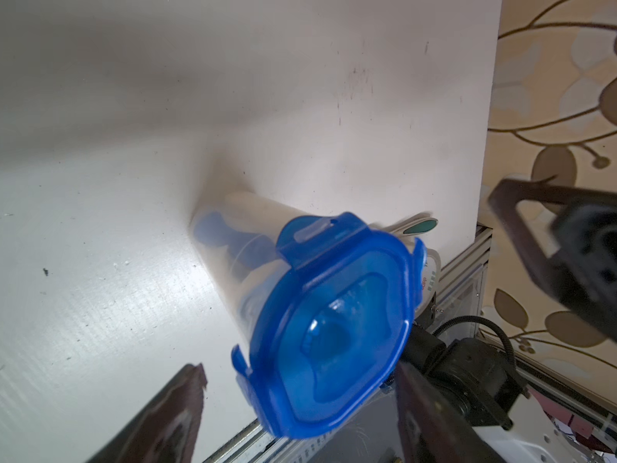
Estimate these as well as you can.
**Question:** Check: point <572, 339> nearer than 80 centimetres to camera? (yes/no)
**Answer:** Yes.

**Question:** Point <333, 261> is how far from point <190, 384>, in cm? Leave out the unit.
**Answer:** 6.0

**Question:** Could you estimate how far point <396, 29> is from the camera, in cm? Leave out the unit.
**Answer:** 26.2

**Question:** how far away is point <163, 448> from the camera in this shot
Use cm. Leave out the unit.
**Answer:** 7.1

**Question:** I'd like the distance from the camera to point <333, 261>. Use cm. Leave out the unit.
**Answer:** 8.9

